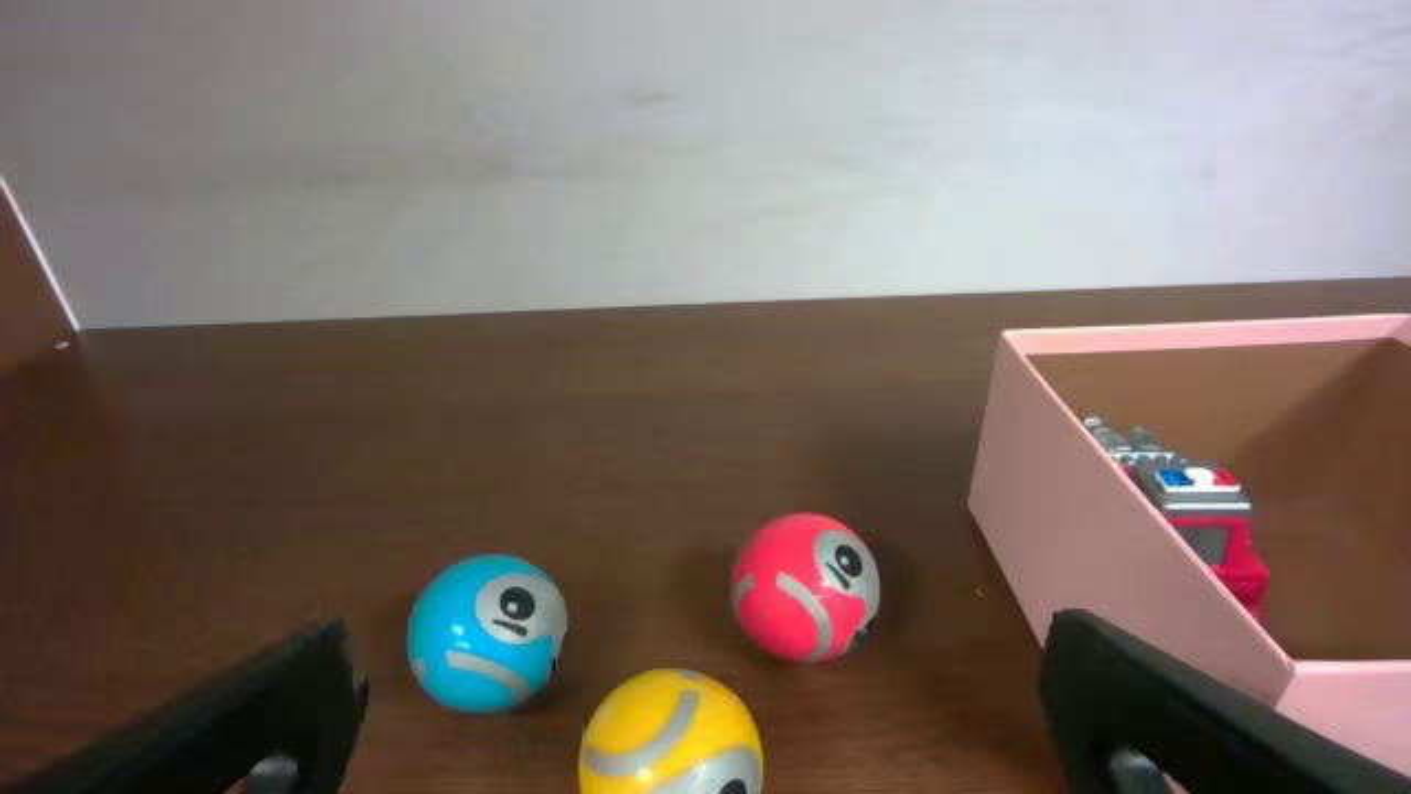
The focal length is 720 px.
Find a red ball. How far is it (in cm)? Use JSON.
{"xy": [810, 589], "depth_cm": 26.7}
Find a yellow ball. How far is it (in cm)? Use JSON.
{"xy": [673, 739], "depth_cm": 20.8}
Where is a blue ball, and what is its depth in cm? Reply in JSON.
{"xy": [488, 631], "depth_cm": 25.0}
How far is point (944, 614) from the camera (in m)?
0.320
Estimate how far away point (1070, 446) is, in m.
0.269
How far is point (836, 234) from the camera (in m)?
0.595
